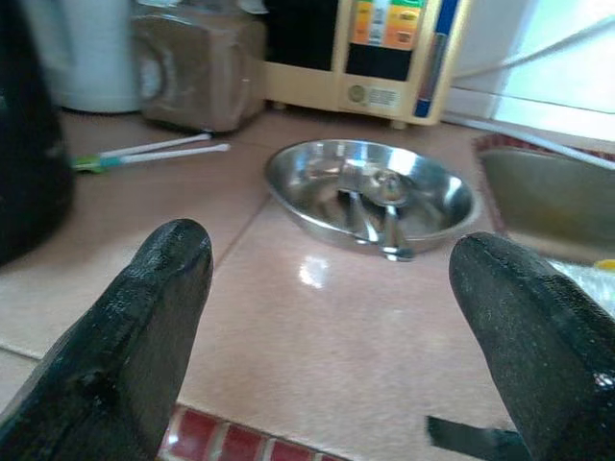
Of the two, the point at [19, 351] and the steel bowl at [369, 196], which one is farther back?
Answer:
The steel bowl at [369, 196].
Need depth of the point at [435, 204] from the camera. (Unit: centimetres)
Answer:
32.6 cm.
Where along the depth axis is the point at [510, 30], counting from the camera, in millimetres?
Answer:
532 mm.
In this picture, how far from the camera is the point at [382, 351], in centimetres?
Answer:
20.2 cm.
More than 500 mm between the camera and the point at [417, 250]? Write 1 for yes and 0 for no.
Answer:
0
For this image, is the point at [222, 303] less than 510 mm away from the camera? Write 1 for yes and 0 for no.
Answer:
1
